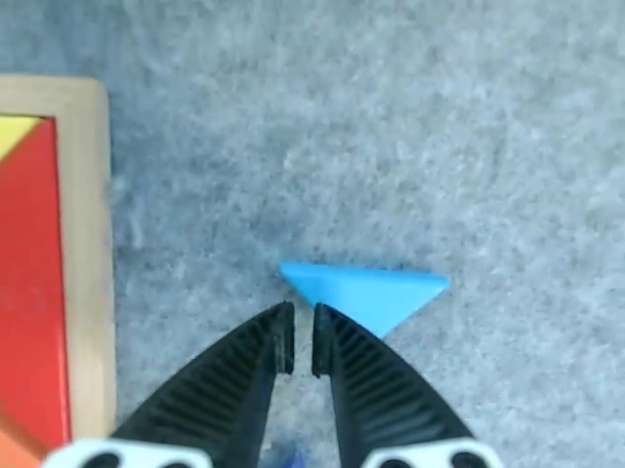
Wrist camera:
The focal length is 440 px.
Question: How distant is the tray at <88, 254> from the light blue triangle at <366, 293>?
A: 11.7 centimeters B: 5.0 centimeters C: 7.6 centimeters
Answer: C

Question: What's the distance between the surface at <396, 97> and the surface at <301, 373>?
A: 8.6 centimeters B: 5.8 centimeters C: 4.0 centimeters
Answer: A

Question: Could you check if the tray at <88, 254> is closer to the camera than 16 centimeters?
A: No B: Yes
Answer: B

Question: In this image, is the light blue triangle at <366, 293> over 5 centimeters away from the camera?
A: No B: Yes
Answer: B

